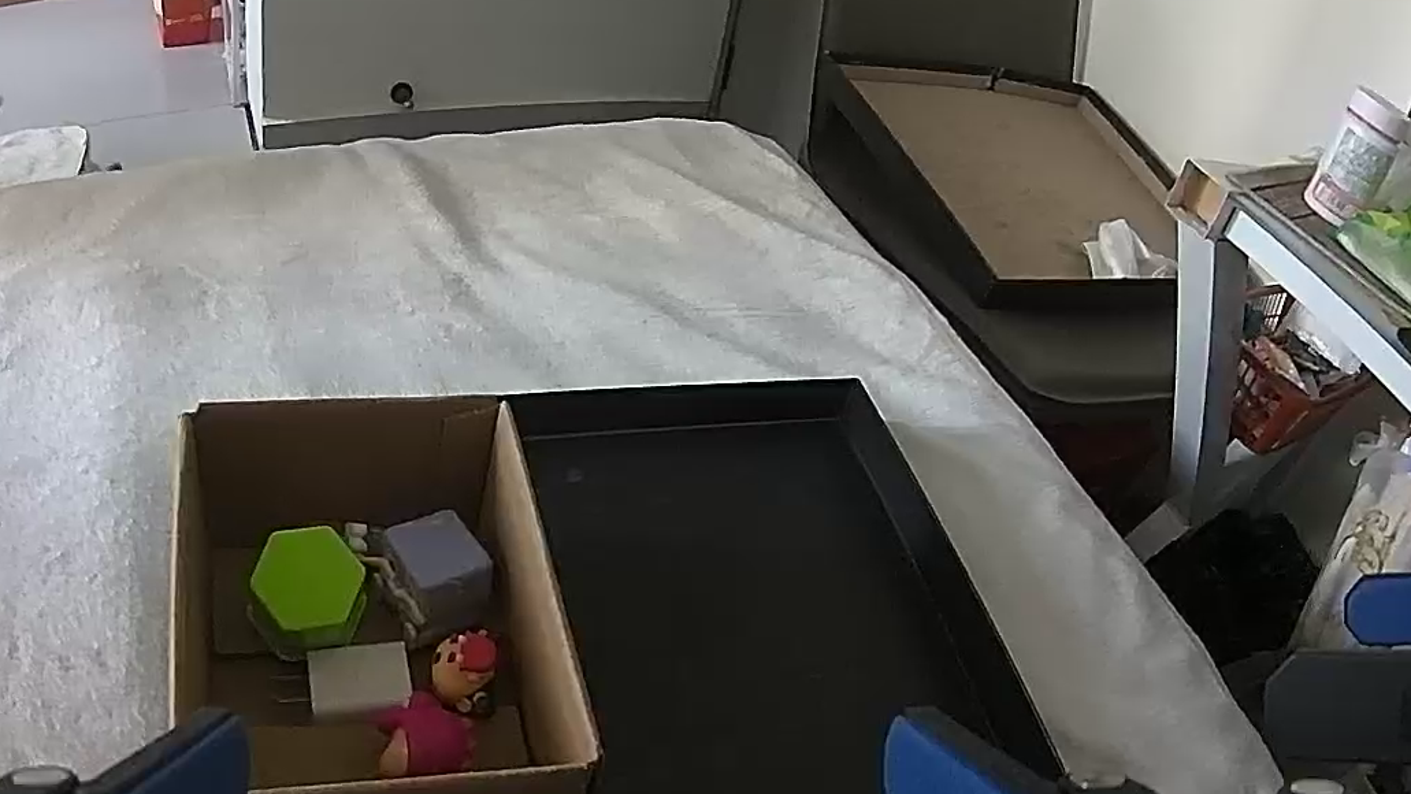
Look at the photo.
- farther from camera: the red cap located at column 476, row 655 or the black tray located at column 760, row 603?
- the black tray
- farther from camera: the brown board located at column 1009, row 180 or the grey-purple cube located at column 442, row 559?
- the brown board
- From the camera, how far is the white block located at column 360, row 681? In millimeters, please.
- 434 mm
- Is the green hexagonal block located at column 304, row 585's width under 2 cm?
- no
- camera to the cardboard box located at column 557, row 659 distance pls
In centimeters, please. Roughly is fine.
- 39 cm
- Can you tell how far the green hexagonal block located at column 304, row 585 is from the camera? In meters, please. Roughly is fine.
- 0.42 m
